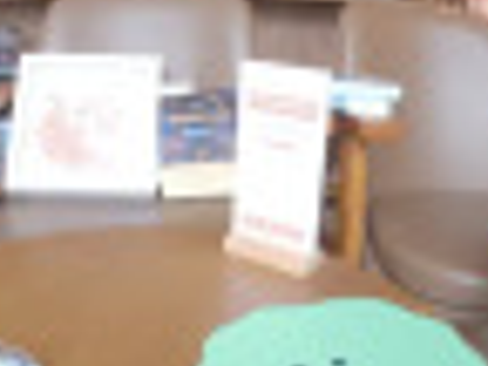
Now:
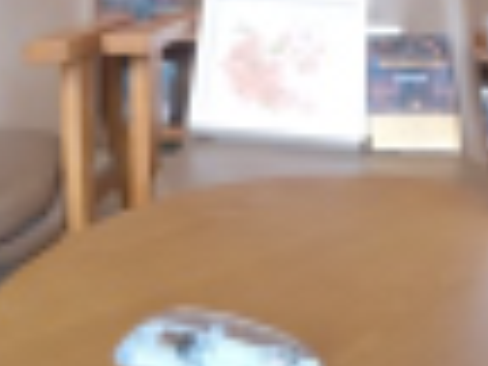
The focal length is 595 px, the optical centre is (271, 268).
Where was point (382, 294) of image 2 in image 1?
[105, 319]
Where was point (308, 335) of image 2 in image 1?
[39, 350]
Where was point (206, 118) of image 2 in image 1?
[22, 180]
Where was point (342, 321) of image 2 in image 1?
[68, 340]
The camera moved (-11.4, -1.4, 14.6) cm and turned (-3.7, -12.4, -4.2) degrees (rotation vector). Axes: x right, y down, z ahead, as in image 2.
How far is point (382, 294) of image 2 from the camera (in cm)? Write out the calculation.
Match in image 1: (105, 319)
Lens distortion: too large to triangulate
Depth: about 40.9 cm
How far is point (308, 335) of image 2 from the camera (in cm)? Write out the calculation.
Match in image 1: (39, 350)
Lens distortion: too large to triangulate
Depth: about 36.7 cm
